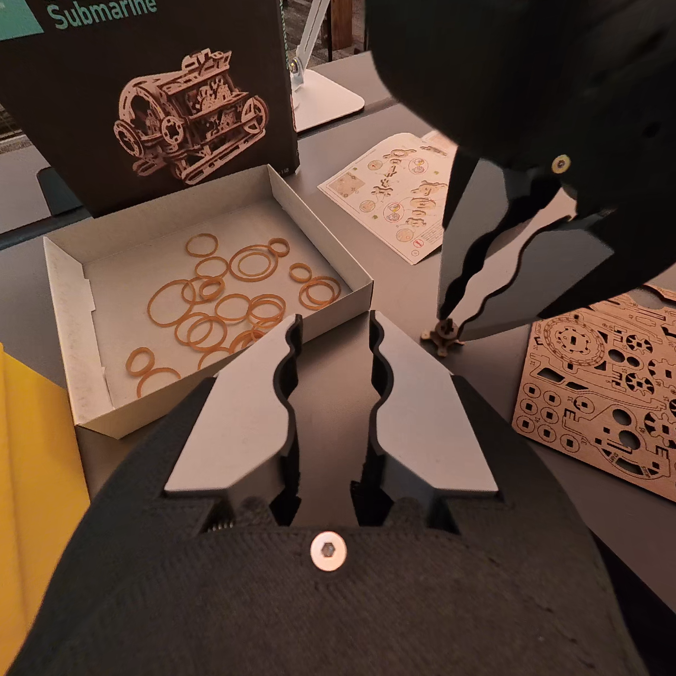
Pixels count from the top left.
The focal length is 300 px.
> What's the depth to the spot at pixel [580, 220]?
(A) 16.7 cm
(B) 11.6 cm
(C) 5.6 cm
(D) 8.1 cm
B
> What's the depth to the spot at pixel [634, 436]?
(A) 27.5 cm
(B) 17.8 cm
B
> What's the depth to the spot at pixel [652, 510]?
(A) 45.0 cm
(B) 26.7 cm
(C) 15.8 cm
C
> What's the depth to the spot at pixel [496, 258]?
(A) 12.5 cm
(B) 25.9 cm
B
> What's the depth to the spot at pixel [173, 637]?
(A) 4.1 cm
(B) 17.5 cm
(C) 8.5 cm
A
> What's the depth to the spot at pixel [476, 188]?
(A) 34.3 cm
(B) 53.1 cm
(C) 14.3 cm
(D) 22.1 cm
C
